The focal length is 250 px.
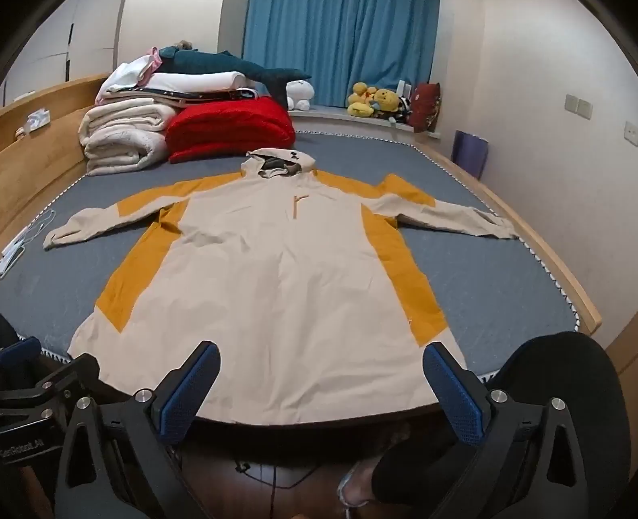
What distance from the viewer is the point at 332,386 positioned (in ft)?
0.874

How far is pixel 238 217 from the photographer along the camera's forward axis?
549 millimetres

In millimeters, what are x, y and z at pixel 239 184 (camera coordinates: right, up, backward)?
(-228, 217, -669)

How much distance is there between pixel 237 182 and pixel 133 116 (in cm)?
78.1

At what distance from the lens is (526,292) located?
1.466ft

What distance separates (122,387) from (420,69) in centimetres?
253.1

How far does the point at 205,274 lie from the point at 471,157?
1523mm

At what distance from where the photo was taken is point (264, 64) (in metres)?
1.558

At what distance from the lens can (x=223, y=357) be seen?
28.0 cm

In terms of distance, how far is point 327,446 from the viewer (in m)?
0.482

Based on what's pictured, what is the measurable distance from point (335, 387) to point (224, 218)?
1.419 feet

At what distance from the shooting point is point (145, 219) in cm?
54.6

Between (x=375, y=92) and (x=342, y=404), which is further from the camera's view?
(x=375, y=92)

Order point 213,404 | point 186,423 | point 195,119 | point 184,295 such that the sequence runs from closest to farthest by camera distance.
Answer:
point 186,423, point 213,404, point 184,295, point 195,119

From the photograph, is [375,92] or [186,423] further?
[375,92]

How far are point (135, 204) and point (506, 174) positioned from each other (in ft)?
5.604

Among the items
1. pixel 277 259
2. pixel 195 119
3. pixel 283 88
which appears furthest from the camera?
pixel 283 88

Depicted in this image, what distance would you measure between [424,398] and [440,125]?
1.670 metres

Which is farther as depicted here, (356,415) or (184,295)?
(184,295)

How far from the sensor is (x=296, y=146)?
113.1 cm

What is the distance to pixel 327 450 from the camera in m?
0.474

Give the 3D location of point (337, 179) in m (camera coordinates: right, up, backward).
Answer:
(0.059, 0.258, -0.770)

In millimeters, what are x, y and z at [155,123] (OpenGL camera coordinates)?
(-729, 621, -816)
